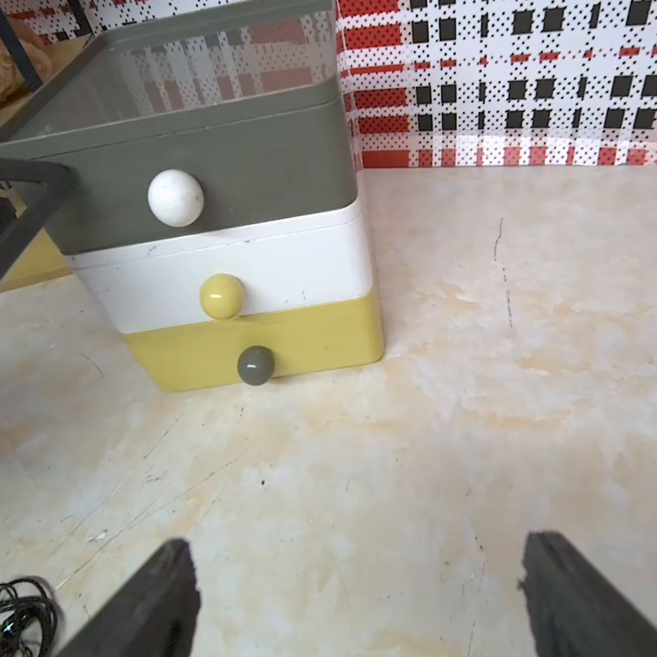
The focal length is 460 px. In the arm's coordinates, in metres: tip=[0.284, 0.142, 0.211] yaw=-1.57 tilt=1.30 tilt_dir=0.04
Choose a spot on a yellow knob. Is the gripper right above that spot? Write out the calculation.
Yellow knob: pixel (222, 290)
Where the gripper would land: below the image
Error right in the image ≈ -0.102 m
Error up in the image ≈ 0.194 m
Image right, in the arm's axes = (cos(yaw), sin(yaw)) = (cos(-1.57), sin(-1.57)) = (0.001, -1.000)
Image up, in the arm's axes = (-sin(yaw), cos(yaw)) = (1.000, 0.001)
Move = error right × image right + error up × image up = -0.102 × (0.001, -1.000) + 0.194 × (1.000, 0.001) = (0.194, 0.102) m
Goal = tip + move = (0.284, 0.142) + (0.194, 0.102) = (0.478, 0.244) m
Distance to move = √(0.194² + 0.102²) = 0.219 m
Lined up (within 0.02 m)? 0.219 ≥ 0.02, so no
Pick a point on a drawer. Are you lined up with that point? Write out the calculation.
Drawer: pixel (300, 261)
Where the gripper would land: below the image
Error right in the image ≈ -0.052 m
Error up in the image ≈ 0.212 m
Image right, in the arm's axes = (cos(yaw), sin(yaw)) = (cos(-1.57), sin(-1.57)) = (0.001, -1.000)
Image up, in the arm's axes = (-sin(yaw), cos(yaw)) = (1.000, 0.001)
Move = error right × image right + error up × image up = -0.052 × (0.001, -1.000) + 0.212 × (1.000, 0.001) = (0.212, 0.052) m
Goal = tip + move = (0.284, 0.142) + (0.212, 0.052) = (0.496, 0.194) m
Distance to move = √(0.212² + 0.052²) = 0.218 m
Lined up (within 0.02 m)? 0.218 ≥ 0.02, so no
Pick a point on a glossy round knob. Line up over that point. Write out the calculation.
Glossy round knob: pixel (254, 361)
Where the gripper would land: below the image
Error right in the image ≈ -0.103 m
Error up in the image ≈ 0.198 m
Image right, in the arm's axes = (cos(yaw), sin(yaw)) = (cos(-1.57), sin(-1.57)) = (0.001, -1.000)
Image up, in the arm's axes = (-sin(yaw), cos(yaw)) = (1.000, 0.001)
Move = error right × image right + error up × image up = -0.103 × (0.001, -1.000) + 0.198 × (1.000, 0.001) = (0.198, 0.103) m
Goal = tip + move = (0.284, 0.142) + (0.198, 0.103) = (0.482, 0.245) m
Distance to move = √(0.198² + 0.103²) = 0.223 m
Lined up already (within 0.02 m)? 0.223 ≥ 0.02, so no
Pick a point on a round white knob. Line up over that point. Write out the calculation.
Round white knob: pixel (172, 190)
Where the gripper would land: below the image
Error right in the image ≈ -0.104 m
Error up in the image ≈ 0.189 m
Image right, in the arm's axes = (cos(yaw), sin(yaw)) = (cos(-1.57), sin(-1.57)) = (0.001, -1.000)
Image up, in the arm's axes = (-sin(yaw), cos(yaw)) = (1.000, 0.001)
Move = error right × image right + error up × image up = -0.104 × (0.001, -1.000) + 0.189 × (1.000, 0.001) = (0.189, 0.104) m
Goal = tip + move = (0.284, 0.142) + (0.189, 0.104) = (0.473, 0.246) m
Distance to move = √(0.189² + 0.104²) = 0.216 m
Lined up already (within 0.02 m)? 0.216 ≥ 0.02, so no
